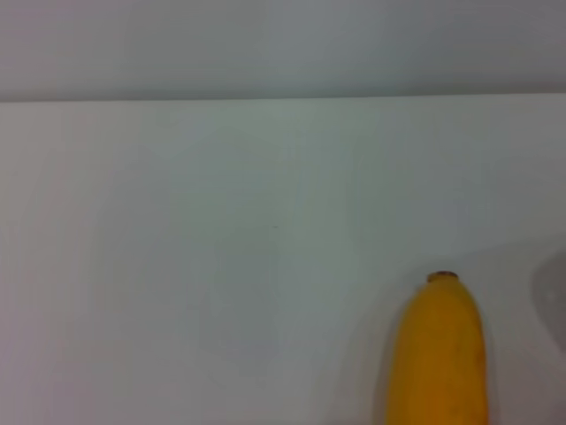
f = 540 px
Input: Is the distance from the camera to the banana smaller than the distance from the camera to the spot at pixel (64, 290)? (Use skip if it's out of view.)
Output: yep
